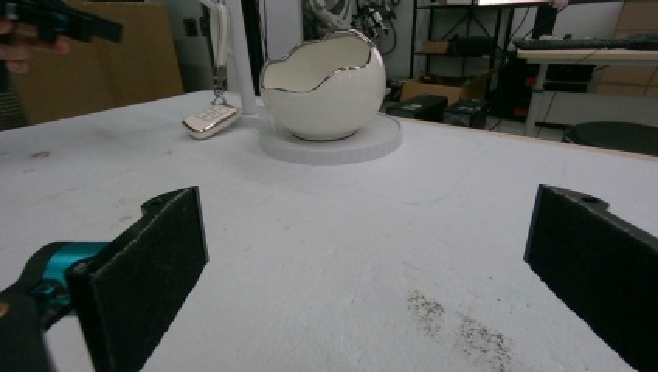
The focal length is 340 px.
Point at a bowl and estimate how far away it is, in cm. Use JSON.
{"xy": [323, 84], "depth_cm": 30.3}
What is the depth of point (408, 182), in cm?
29.3
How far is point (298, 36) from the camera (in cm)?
232.2
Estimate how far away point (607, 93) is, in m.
1.50
